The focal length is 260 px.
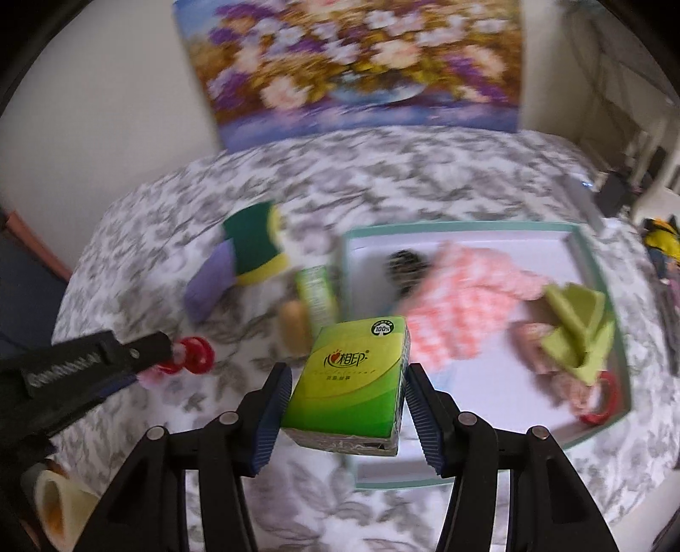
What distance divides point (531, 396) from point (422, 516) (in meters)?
0.143

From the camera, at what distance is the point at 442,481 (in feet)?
0.483

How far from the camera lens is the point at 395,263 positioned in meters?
0.199

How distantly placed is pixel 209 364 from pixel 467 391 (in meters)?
0.201

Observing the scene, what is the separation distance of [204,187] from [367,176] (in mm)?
305

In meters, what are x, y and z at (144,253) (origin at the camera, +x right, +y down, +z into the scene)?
(-0.350, -0.079, 0.355)

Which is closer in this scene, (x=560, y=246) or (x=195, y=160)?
(x=560, y=246)

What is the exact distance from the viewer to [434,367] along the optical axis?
173mm

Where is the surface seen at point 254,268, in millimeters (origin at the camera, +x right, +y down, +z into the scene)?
(-93, -31, 258)

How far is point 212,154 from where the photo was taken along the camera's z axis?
46.2cm

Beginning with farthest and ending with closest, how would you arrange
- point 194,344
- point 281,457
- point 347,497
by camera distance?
point 281,457
point 347,497
point 194,344

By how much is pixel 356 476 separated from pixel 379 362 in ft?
0.451

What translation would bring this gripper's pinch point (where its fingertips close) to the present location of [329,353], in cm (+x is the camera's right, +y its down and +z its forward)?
(-0.8, -1.1, -0.7)

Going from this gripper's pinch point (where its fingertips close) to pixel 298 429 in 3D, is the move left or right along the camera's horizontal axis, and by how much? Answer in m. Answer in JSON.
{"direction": "left", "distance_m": 0.020}

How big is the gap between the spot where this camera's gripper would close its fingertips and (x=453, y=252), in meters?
0.095

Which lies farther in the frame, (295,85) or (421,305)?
(295,85)

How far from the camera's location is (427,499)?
162mm

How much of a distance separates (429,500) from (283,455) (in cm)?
13.3

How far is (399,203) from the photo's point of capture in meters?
0.303

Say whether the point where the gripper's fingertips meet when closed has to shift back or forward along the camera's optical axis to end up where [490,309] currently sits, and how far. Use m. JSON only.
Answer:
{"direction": "forward", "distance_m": 0.042}

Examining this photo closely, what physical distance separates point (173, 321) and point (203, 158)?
0.408m

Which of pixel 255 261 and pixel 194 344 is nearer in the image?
pixel 194 344

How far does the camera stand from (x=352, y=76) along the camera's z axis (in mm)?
321

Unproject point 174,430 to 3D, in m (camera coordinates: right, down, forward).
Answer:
(-0.187, 0.145, 0.216)

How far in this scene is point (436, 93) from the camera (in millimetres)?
332

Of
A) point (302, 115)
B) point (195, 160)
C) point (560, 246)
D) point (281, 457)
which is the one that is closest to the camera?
point (281, 457)

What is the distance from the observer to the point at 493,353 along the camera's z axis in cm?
20.6
